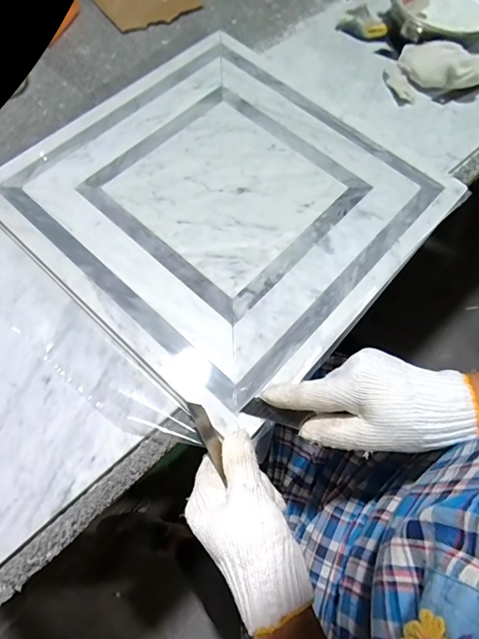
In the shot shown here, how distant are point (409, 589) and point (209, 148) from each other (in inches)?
17.69

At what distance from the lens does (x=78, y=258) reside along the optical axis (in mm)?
399

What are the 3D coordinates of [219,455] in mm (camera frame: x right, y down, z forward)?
(-16, 112, 324)

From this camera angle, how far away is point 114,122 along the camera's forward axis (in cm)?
47.3

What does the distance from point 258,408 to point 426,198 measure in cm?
31.7

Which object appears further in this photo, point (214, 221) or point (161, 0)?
point (161, 0)

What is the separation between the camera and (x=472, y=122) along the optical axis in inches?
21.51

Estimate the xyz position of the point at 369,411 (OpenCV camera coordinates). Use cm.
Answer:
(9.5, 6.7, 29.2)

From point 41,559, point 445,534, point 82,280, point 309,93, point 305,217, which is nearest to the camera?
point 445,534

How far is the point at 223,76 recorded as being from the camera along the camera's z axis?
529 millimetres

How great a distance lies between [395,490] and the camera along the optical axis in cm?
35.8

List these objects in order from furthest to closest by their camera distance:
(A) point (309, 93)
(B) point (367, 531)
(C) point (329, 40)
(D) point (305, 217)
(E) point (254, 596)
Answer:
(C) point (329, 40), (A) point (309, 93), (D) point (305, 217), (B) point (367, 531), (E) point (254, 596)

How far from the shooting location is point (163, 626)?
0.967 metres

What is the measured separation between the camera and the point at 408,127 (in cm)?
51.5

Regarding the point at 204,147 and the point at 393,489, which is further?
the point at 204,147

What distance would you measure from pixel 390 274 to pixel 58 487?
1.213 feet

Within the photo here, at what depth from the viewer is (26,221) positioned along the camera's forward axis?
0.414m

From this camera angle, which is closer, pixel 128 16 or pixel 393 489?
pixel 393 489

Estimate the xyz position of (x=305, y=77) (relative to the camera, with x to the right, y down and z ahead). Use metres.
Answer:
(0.091, -0.333, 0.541)

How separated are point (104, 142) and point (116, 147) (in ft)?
0.051

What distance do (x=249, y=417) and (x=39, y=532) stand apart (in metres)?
0.195

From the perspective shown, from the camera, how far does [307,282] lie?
1.323 feet

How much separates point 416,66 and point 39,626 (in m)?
1.337
